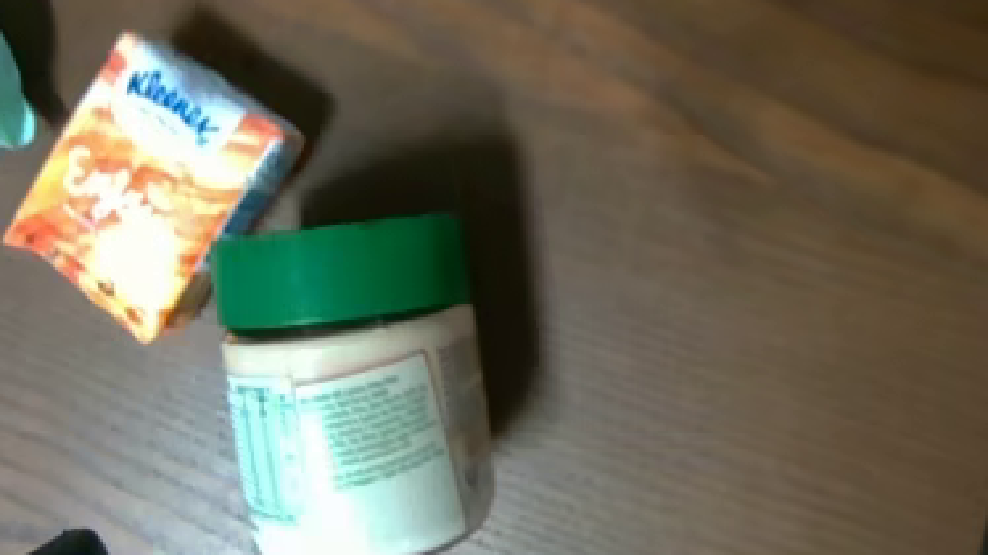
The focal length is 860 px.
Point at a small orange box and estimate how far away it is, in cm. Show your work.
Position in the image: (173, 154)
Edges: (85, 292), (220, 77)
Apparent span = √((220 − 85)² + (292 − 77)²) = 254 px
True span ≈ 7.2 cm
Depth = focal length × true span ÷ apparent span = 860 × 7.2 ÷ 254 = 24.4 cm
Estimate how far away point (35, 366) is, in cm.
27.5
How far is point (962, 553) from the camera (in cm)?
26.1
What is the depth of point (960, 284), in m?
0.254
